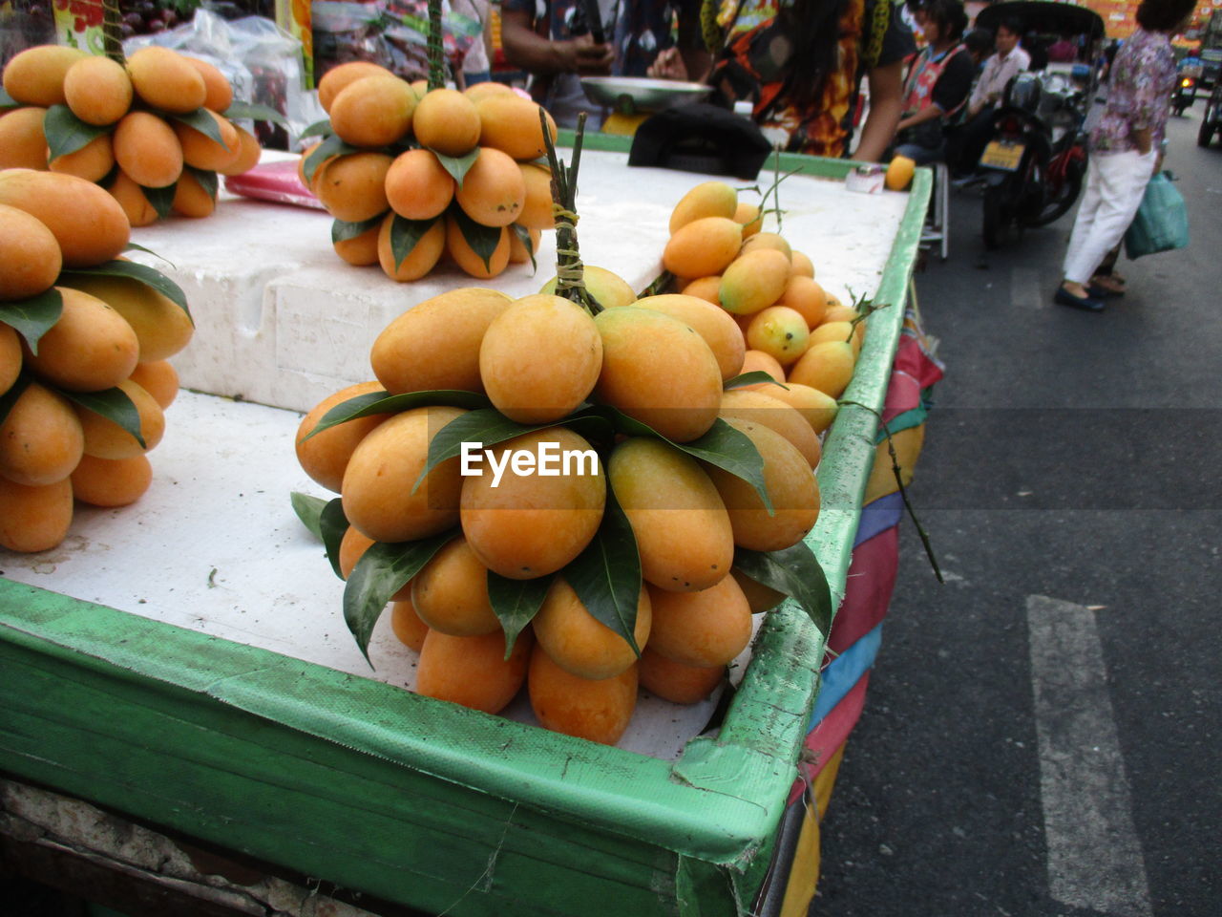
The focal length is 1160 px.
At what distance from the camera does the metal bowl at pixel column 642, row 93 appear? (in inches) 83.7 inches
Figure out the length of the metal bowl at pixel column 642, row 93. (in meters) 0.230 meters
